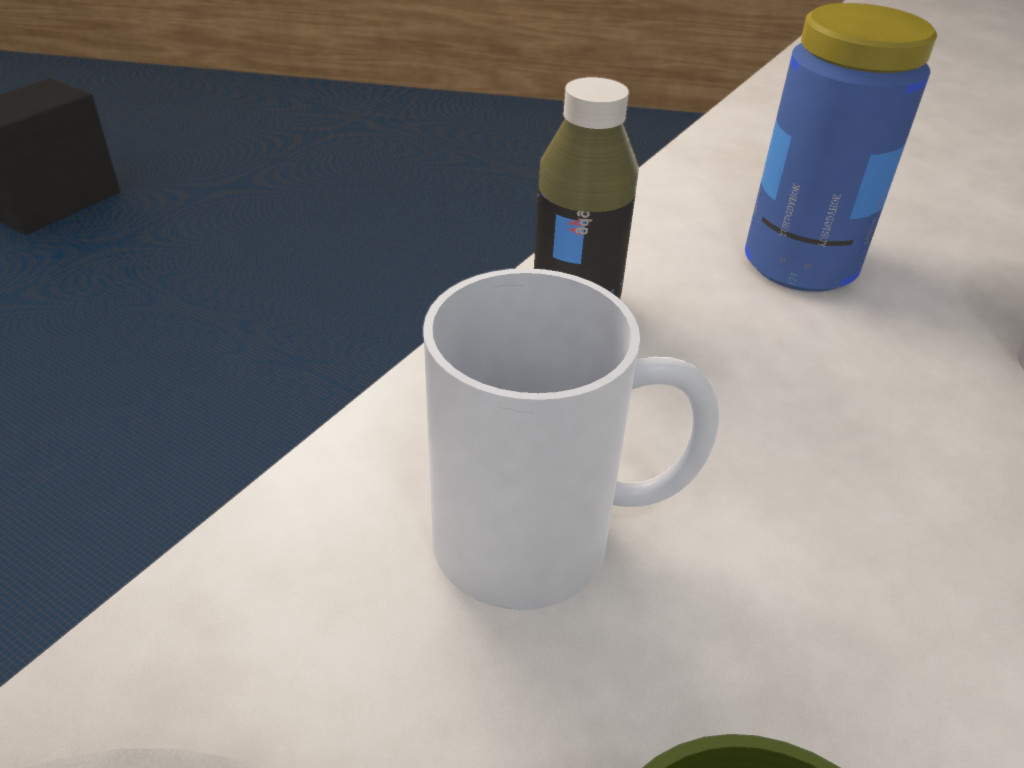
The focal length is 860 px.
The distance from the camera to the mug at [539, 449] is 28.1 cm.
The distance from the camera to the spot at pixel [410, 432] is 41.2 cm.
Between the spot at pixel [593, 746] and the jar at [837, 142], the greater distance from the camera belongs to the jar at [837, 142].
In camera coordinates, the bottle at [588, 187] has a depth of 41.7 cm.
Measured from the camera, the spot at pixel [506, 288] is 32.3 cm away.
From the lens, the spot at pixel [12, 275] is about 205.9 cm away.
